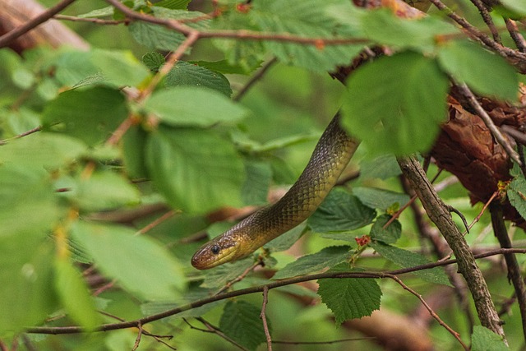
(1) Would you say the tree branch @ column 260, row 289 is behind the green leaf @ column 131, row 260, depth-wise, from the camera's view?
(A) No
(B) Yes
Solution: (B) Yes
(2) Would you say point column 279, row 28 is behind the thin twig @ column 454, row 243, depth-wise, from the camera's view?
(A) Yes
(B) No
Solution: (B) No
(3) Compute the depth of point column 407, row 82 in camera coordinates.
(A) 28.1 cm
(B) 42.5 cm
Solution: (B) 42.5 cm
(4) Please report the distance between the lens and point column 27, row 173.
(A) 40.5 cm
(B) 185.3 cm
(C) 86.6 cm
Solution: (A) 40.5 cm
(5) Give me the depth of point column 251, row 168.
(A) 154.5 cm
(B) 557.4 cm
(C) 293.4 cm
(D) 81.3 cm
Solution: (D) 81.3 cm
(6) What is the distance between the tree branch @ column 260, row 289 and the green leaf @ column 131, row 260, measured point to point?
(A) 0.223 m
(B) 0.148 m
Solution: (A) 0.223 m
